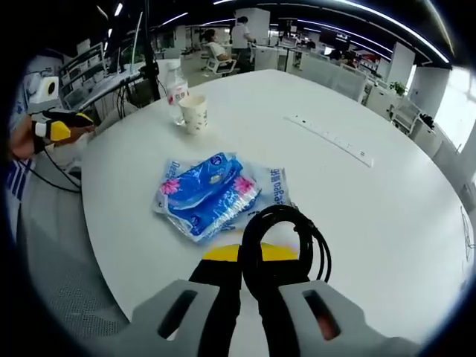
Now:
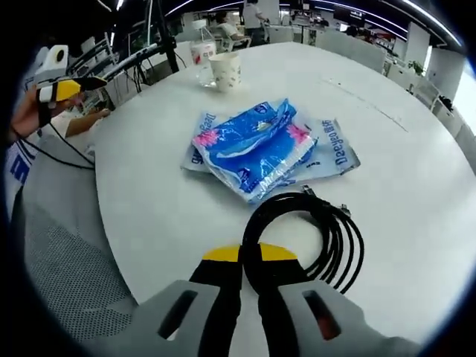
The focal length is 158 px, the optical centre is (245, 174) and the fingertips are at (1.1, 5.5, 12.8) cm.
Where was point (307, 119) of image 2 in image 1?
[254, 171]
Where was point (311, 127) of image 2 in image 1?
[256, 179]
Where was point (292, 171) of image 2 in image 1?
[234, 218]
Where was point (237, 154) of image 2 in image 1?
[188, 207]
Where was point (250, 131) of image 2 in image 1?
[204, 183]
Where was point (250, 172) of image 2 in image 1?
[200, 219]
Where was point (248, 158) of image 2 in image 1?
[198, 208]
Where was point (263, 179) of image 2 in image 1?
[210, 225]
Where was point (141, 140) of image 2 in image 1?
[120, 177]
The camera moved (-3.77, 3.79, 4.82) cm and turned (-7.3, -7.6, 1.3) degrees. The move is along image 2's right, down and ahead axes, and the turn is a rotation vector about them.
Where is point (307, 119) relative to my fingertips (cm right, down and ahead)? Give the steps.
Same point in image 1: (254, 171)
Lens distortion: too large to triangulate
Estimated depth: about 21.9 cm
Right of the camera: about 9.4 cm
Down from the camera: about -8.4 cm
From the fingertips = (right, down, depth) - fingertips = (9.4, -8.4, 21.9) - (1.1, 5.5, 12.8) = (8.3, -13.9, 9.1) cm
Would closing now pinch that exact spot? no
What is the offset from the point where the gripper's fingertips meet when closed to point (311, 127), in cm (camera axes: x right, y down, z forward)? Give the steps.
Same point in image 1: (256, 179)
Lens distortion: too large to triangulate
Estimated depth: about 20.8 cm
Right of the camera: about 9.5 cm
Down from the camera: about -6.8 cm
From the fingertips = (right, down, depth) - fingertips = (9.5, -6.8, 20.8) - (1.1, 5.5, 12.8) = (8.4, -12.3, 8.0) cm
Would closing now pinch that exact spot? no
